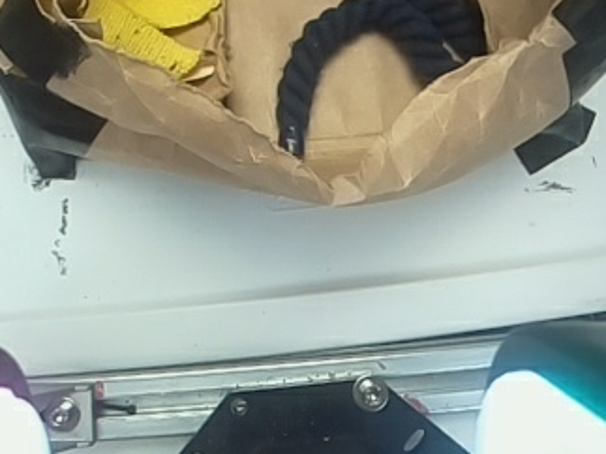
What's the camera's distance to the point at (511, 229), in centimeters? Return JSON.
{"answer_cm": 30.8}
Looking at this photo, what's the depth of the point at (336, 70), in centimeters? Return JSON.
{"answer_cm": 29.4}
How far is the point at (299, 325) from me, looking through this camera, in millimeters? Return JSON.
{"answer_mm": 297}
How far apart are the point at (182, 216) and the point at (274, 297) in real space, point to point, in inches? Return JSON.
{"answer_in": 2.3}
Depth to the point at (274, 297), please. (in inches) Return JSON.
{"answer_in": 11.7}
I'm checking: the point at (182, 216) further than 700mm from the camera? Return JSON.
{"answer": false}
